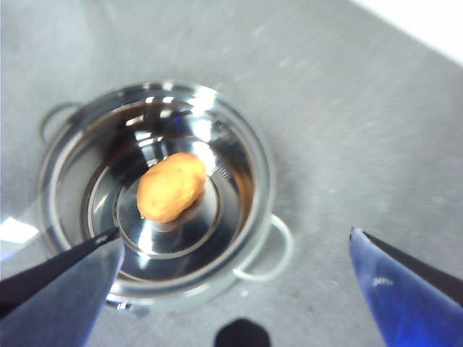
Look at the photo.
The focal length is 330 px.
the pot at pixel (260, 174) from gripper fingertips: 22 cm.
the potato lateral side relative to the gripper: Left.
end effector to the potato axial: 22 cm.
